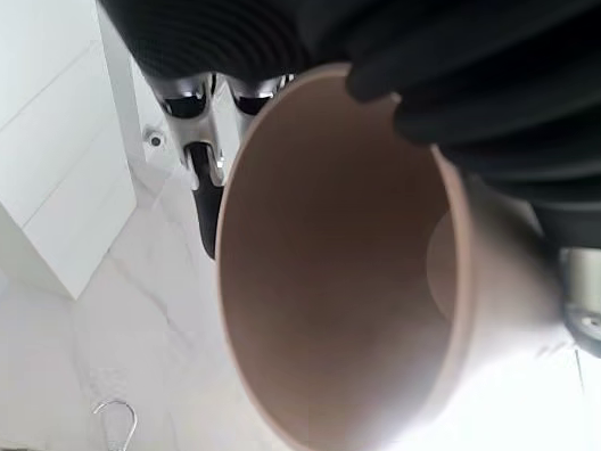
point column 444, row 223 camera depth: 0.14 metres
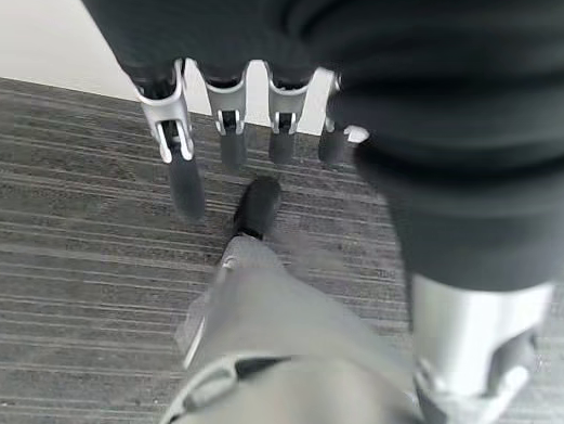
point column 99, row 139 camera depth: 0.57 metres
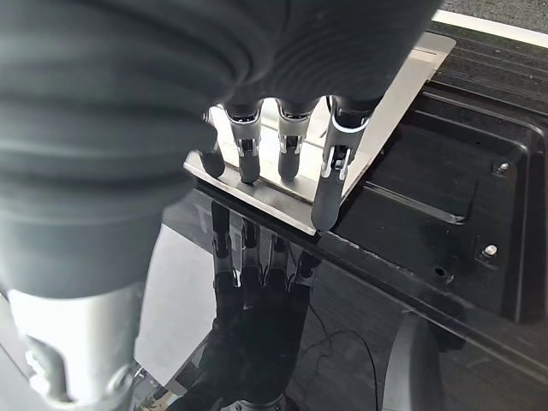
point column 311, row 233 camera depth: 0.16 metres
